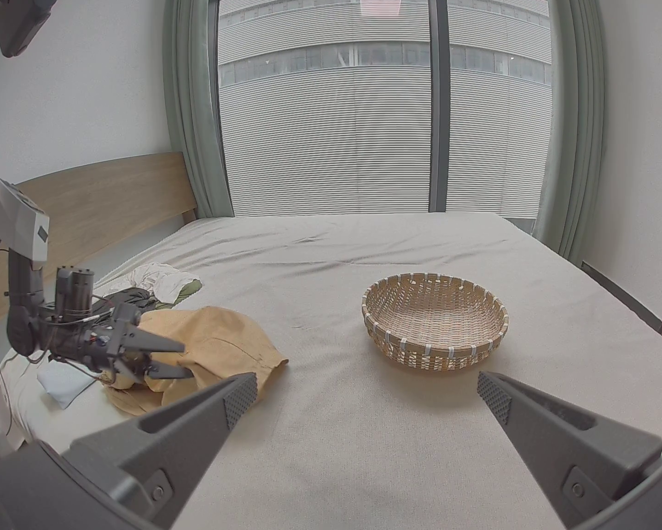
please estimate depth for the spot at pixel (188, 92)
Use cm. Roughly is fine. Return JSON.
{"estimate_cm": 116}
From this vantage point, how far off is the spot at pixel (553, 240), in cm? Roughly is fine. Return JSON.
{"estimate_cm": 110}
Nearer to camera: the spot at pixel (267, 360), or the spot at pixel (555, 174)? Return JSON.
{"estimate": "spot at pixel (267, 360)"}
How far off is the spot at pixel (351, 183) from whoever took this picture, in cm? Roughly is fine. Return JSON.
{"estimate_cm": 143}
